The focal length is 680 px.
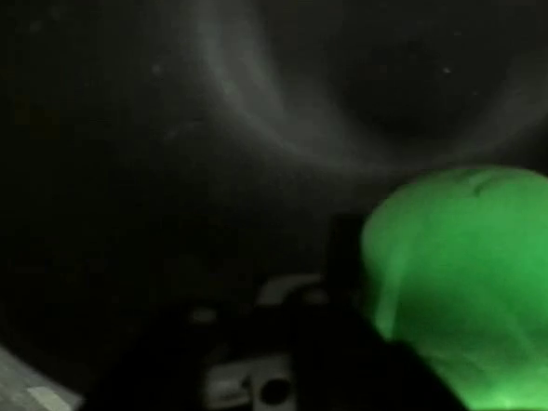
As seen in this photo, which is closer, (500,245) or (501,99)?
(500,245)

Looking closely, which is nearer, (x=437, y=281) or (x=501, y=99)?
(x=437, y=281)

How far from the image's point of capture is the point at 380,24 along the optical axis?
15.7 cm

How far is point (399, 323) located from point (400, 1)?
0.238 ft

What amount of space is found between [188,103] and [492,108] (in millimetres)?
78

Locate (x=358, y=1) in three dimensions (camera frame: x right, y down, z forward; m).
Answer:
(0.019, -0.045, 0.153)

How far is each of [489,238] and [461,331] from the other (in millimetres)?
19

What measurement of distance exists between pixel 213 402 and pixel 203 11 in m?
0.086

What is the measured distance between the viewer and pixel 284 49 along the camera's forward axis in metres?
0.163

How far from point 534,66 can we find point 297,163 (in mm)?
66

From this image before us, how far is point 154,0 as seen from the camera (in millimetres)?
148

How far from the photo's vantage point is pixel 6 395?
2.084 meters

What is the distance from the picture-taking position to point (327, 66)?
6.52 inches

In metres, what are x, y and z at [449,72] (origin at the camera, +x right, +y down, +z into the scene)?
(0.044, -0.033, 0.167)

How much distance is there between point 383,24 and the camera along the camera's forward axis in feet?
0.515

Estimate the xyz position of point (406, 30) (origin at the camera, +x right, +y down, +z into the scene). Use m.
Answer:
(0.031, -0.041, 0.158)

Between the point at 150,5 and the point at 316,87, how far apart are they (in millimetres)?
44

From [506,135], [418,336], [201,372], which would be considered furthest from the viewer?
[506,135]

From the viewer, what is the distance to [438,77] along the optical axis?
16.8 centimetres

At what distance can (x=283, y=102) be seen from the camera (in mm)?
174

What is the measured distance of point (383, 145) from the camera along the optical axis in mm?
185

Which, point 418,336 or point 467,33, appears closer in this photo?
point 418,336

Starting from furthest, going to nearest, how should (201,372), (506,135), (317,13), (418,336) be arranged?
(506,135)
(317,13)
(418,336)
(201,372)
